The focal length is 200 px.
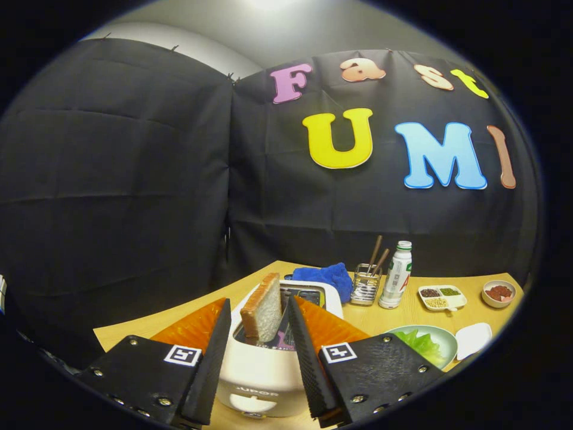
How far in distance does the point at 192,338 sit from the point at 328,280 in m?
0.47

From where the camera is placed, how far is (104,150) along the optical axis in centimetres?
43.9

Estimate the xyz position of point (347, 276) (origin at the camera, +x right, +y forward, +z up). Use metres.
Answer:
(0.175, 0.504, -0.192)

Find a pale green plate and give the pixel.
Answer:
[444,341]

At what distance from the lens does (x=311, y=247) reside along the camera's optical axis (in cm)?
81.5

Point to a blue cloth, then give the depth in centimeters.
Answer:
[326,278], 50.6 centimeters

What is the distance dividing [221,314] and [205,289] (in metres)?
0.96

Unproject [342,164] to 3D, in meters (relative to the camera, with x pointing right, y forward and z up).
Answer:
(0.232, 0.746, 0.233)

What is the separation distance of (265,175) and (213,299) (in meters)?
0.67

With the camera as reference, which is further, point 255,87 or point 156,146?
point 255,87

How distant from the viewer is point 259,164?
0.93 metres

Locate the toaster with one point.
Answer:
(264,370)

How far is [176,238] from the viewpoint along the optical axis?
768mm

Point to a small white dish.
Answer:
(473, 340)

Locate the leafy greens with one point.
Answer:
(419, 344)

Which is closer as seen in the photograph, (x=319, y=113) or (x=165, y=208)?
(x=165, y=208)

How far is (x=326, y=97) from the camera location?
2.485 feet

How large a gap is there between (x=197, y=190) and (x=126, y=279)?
22.65 inches

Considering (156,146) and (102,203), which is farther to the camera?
(156,146)

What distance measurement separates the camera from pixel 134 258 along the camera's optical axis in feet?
1.91

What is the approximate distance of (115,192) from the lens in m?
0.51

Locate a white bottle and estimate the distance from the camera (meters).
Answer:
[397,276], 0.400 meters

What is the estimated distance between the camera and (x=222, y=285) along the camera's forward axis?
1020 mm
